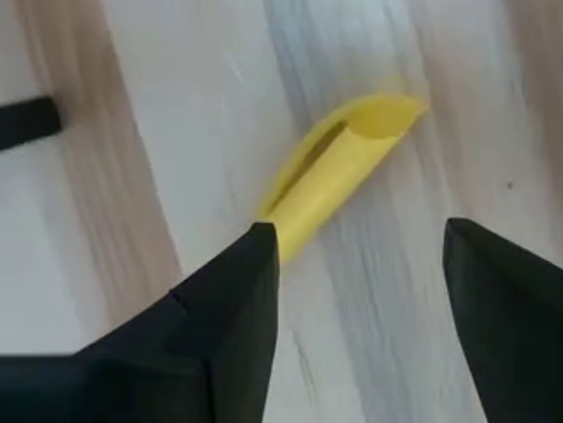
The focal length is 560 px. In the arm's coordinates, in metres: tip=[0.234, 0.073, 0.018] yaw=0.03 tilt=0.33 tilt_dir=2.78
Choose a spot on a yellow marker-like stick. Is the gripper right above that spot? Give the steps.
Yellow marker-like stick: at (335, 157)
Spot straight below the gripper: (391, 195)
Error right in the image ≈ -0.013 m
Error up in the image ≈ 0.010 m
Image right, in the arm's axes = (cos(yaw), sin(yaw)) = (cos(0.03), sin(0.03)) = (1.000, 0.030)
Image up, in the arm's axes = (-sin(yaw), cos(yaw)) = (-0.030, 1.000)
Move = error right · image right + error up · image up = -0.013 · (1.000, 0.030) + 0.010 · (-0.030, 1.000) = (-0.013, 0.010) m
Goal = tip + move = (0.234, 0.073) + (-0.013, 0.010) = (0.221, 0.083) m
Distance to move = √((-0.013)² + 0.010²) = 0.016 m
Lined up (within 0.02 m)? 0.016 < 0.02, so yes
